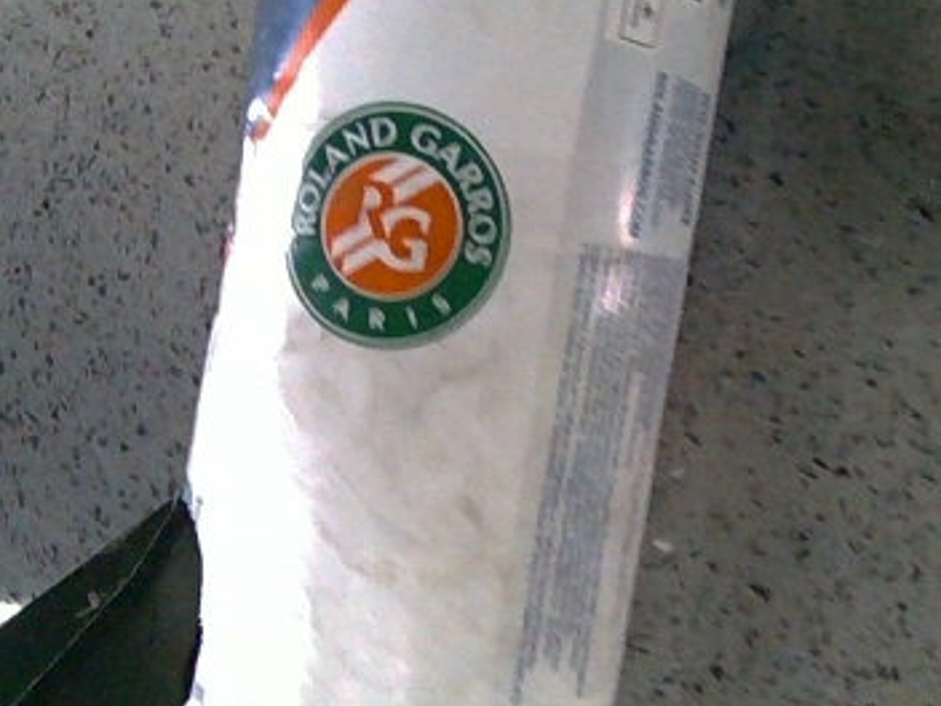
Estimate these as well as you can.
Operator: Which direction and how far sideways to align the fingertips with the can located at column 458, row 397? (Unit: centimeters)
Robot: left 1.8
